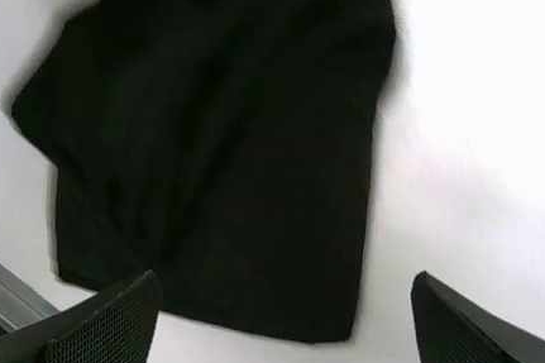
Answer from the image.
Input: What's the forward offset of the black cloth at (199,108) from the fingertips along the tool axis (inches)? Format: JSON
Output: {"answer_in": 8.5}
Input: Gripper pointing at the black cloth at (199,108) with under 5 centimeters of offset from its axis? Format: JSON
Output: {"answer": false}
